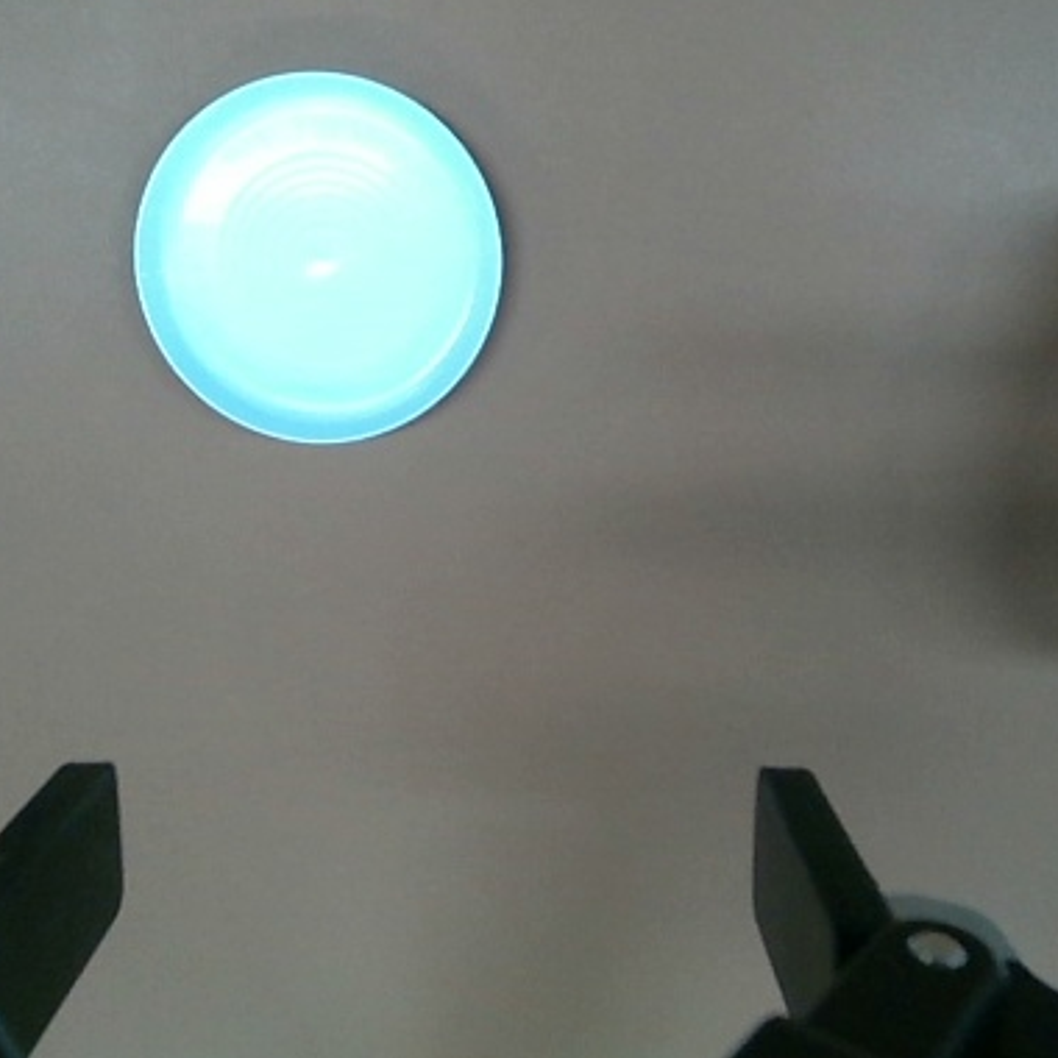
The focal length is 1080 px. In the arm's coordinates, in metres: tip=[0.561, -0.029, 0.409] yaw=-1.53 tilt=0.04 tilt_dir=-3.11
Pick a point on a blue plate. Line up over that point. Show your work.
Blue plate: pixel (318, 257)
Spot straight below the gripper: (486, 435)
Offset right in the picture ≈ -0.084 m
Offset up in the picture ≈ 0.096 m
Picture right, in the arm's axes = (cos(yaw), sin(yaw)) = (cos(-1.53), sin(-1.53)) = (0.041, -0.999)
Picture up, in the arm's axes = (-sin(yaw), cos(yaw)) = (0.999, 0.041)
Move = offset right × picture right + offset up × picture up = -0.084 × (0.041, -0.999) + 0.096 × (0.999, 0.041) = (0.092, 0.088) m
New position = tip + move = (0.561, -0.029) + (0.092, 0.088) = (0.653, 0.059) m
Distance to move = √(0.092² + 0.088²) = 0.127 m
Lined up already (within 0.02 m)? 0.127 ≥ 0.02, so no
